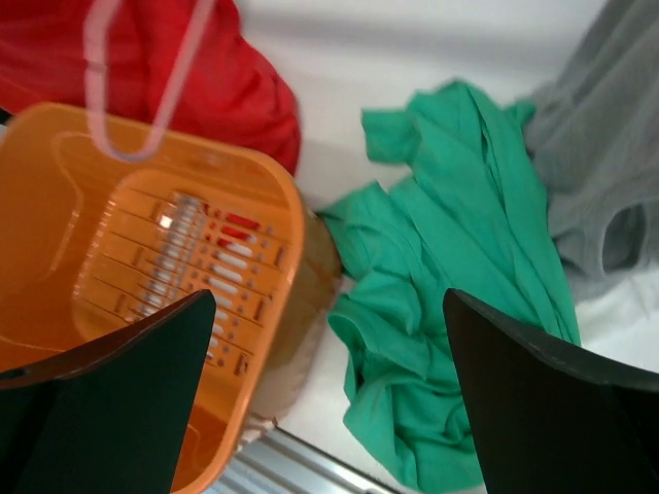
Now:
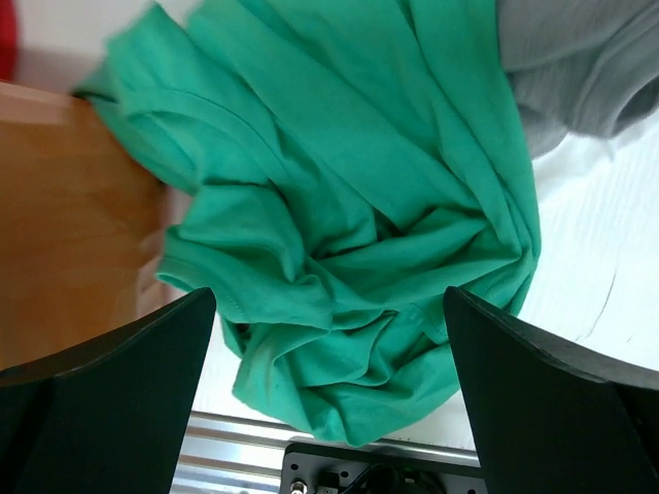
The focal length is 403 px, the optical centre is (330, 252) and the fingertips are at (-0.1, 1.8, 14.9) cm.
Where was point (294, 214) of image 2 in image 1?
[420, 299]
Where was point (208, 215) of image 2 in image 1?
[369, 287]
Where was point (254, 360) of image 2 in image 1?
[370, 386]
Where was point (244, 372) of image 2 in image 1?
[359, 396]
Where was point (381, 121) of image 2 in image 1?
[482, 256]
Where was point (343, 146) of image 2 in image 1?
[458, 265]
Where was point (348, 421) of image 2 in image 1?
[420, 471]
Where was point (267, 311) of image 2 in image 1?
[390, 348]
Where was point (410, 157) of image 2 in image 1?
[496, 279]
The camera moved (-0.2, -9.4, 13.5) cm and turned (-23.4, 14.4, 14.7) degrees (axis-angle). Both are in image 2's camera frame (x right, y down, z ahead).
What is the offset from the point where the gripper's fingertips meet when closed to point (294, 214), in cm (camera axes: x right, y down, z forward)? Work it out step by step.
In image 1: (420, 299)
Lens distortion: small
With the camera's turn undone = (420, 299) rotated by (23.4, -14.4, -14.7) degrees = (306, 120)
Shift in y = 120 − 214 = -94 px
Pixels from centre = 120 − 252 = -132 px
Depth = (focal length × move down − pixels from centre × move ahead) / shift = (403 × (-9.4) − (-132) × 13.5) / (-94) = (-3788.2 − (-1782)) / (-94) = -2006.2 / (-94) = 21.3 cm
Right of the camera = (x − centre x) × depth / focal length = (294 − 330) × 21.3 / 403 = -1.9 cm
Down from the camera = (y − centre y) × depth / focal length = (214 − 252) × 21.3 / 403 = -2.0 cm
Offset = (right, down, depth) − fingertips = (-1.9, -2.0, 21.3) − (-0.1, 1.8, 14.9) = (-1.8, -3.8, 6.4) cm
Between the fingers? no
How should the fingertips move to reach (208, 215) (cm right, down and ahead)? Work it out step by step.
In image 1: (369, 287)
Lens distortion: small
With the camera's turn undone = (369, 287) rotated by (23.4, -14.4, -14.7) degrees = (252, 120)
Shift in y = 120 − 215 = -95 px
Pixels from centre = 120 − 252 = -132 px
Depth = (focal length × move down − pixels from centre × move ahead) / shift = (403 × (-9.4) − (-132) × 13.5) / (-95) = (-3788.2 − (-1782)) / (-95) = -2006.2 / (-95) = 21.1 cm
Right of the camera = (x − centre x) × depth / focal length = (208 − 330) × 21.1 / 403 = -6.4 cm
Down from the camera = (y − centre y) × depth / focal length = (215 − 252) × 21.1 / 403 = -1.9 cm
Offset = (right, down, depth) − fingertips = (-6.4, -1.9, 21.1) − (-0.1, 1.8, 14.9) = (-6.3, -3.7, 6.2) cm
Between the fingers? no
